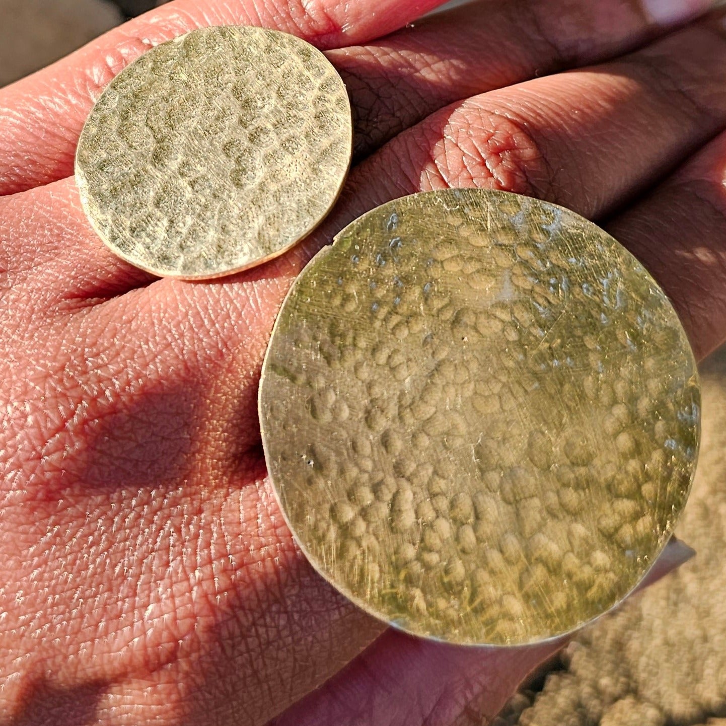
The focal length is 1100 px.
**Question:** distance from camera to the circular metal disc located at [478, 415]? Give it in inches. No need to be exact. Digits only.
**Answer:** 5

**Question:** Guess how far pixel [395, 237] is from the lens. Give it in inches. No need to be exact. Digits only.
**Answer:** 5

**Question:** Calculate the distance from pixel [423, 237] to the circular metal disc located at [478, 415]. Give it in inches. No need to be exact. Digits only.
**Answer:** 1

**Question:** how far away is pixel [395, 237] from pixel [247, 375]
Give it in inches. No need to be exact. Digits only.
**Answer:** 1

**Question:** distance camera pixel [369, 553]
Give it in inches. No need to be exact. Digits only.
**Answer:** 5

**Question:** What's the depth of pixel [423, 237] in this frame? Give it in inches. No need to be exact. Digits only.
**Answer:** 5

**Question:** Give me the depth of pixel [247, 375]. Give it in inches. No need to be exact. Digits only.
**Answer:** 6

